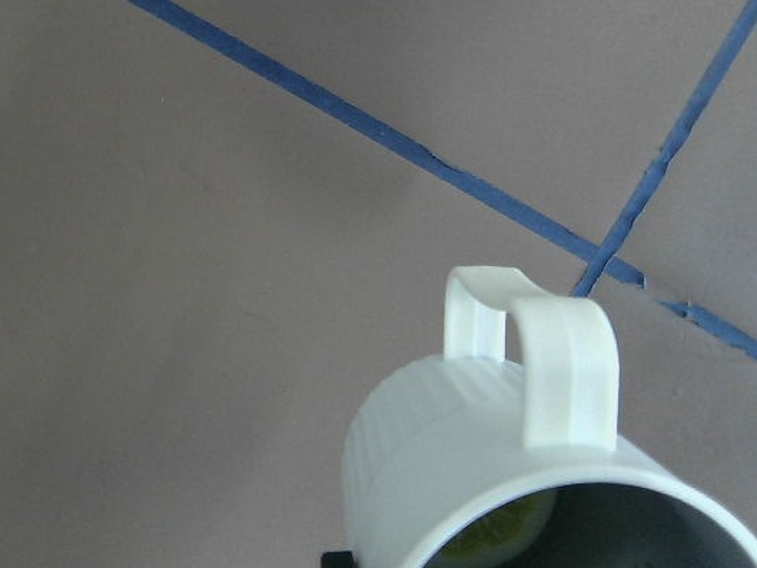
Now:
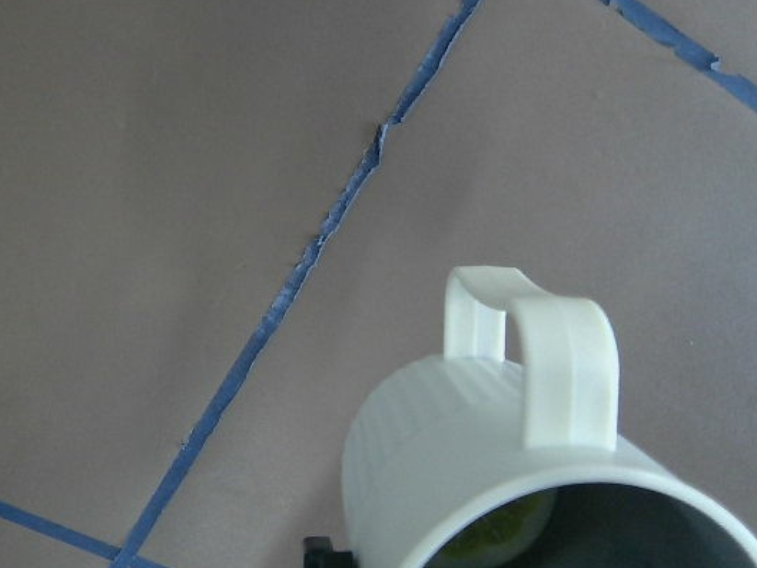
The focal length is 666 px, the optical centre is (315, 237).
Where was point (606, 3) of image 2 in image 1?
[683, 316]
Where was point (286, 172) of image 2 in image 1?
hidden
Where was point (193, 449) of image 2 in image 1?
out of view
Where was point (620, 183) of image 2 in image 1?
[701, 464]
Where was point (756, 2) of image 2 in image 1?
out of view
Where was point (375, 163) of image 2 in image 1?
hidden
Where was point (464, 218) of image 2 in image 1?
hidden
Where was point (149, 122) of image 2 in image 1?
[283, 426]
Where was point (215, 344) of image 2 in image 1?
out of view
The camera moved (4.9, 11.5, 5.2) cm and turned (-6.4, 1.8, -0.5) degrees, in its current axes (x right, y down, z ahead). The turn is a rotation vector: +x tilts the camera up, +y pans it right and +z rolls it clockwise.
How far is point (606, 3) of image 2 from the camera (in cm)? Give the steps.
Same point in image 1: (683, 316)
Lens distortion: small
Without the rotation = (683, 316) rotated by (6.4, -1.8, 0.5) degrees = (653, 244)
Shift in y = 244 - 3 = 241 px
Pixels from centre = 244 - 237 = 7 px
Depth = (focal length · move down - pixels from centre · move ahead) / shift = (666 · 11.5 - 7 · 5.2) / 241 = (7659 - 36.4) / 241 = 7622.6 / 241 = 31.6 cm
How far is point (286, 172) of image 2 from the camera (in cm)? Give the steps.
Same point in image 1: hidden, so can't triangulate
Depth by eye ≈ 32.8 cm
